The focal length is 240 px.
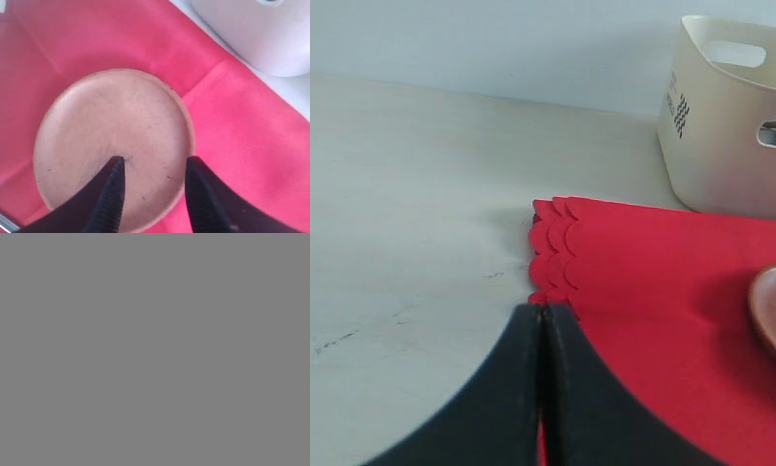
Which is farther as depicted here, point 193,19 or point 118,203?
point 193,19

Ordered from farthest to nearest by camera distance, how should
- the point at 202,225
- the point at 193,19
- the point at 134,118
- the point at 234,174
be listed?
the point at 193,19 > the point at 134,118 > the point at 234,174 > the point at 202,225

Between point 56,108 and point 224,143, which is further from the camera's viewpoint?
point 56,108

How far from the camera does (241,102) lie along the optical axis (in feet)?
0.70

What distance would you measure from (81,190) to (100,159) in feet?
0.46

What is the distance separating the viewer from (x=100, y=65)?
250 mm

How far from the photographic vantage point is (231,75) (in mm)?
220

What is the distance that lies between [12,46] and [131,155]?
191 mm

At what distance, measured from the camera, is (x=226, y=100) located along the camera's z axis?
0.22 m

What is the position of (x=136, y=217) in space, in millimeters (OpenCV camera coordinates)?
(-15, 92, 201)

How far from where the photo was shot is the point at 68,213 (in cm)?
6.9

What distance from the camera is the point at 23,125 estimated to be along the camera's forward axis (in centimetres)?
25.0

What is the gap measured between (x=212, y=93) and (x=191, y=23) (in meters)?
0.08

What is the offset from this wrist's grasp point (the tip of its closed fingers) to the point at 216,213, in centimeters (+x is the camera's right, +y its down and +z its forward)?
(1.7, -0.2, -4.9)

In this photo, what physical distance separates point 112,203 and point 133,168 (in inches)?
4.99

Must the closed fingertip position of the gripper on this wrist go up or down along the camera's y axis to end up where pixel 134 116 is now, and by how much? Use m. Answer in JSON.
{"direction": "up", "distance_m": 0.025}

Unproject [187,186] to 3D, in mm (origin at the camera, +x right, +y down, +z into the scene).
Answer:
(16, 37, 112)

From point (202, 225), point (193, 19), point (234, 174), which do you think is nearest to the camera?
point (202, 225)

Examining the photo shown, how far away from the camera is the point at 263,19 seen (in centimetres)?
16.2

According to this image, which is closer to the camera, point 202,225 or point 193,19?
point 202,225

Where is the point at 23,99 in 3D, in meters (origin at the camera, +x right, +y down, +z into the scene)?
(-0.140, -0.008, 0.257)

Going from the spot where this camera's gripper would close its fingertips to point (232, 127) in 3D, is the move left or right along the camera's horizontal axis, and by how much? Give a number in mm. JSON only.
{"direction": "right", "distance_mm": 67}

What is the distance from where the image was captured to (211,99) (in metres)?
0.22

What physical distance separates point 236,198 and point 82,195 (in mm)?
51

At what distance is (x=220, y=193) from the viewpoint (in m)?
0.08

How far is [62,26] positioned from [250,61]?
0.667 feet

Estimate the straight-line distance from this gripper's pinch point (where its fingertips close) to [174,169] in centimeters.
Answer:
9.1
